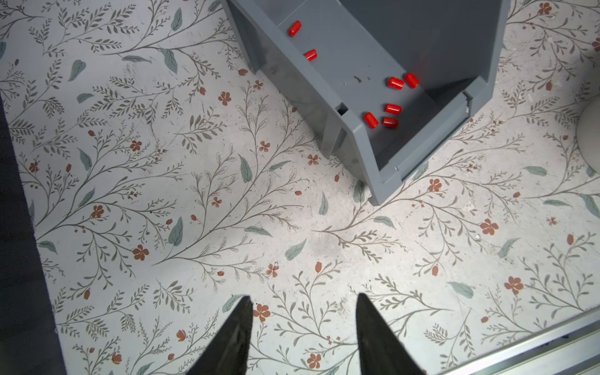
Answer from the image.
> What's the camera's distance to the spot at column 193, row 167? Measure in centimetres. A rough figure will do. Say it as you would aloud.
Twenty-seven centimetres
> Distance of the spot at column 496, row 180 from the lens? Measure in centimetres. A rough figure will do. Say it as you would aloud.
Twenty-five centimetres
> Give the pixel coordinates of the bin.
column 357, row 146
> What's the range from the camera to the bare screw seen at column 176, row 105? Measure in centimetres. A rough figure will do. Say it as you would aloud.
Not in this picture
